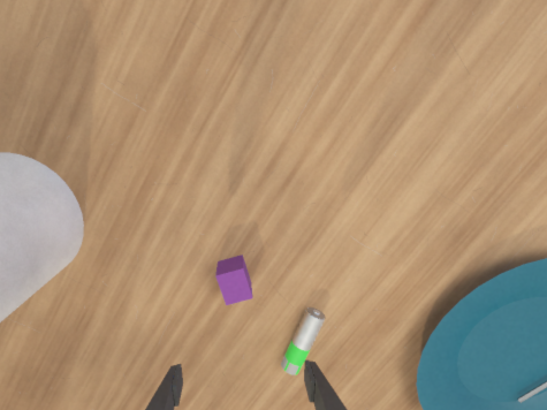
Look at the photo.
- camera-to-battery at pixel (303, 340) distance: 8.6in
- further back: pixel (215, 128) or pixel (542, 237): pixel (542, 237)
- camera-nearest of the plate at pixel (521, 355) and the block at pixel (234, 280): the block
- sensor-to-pixel (369, 107) distance: 7.8in
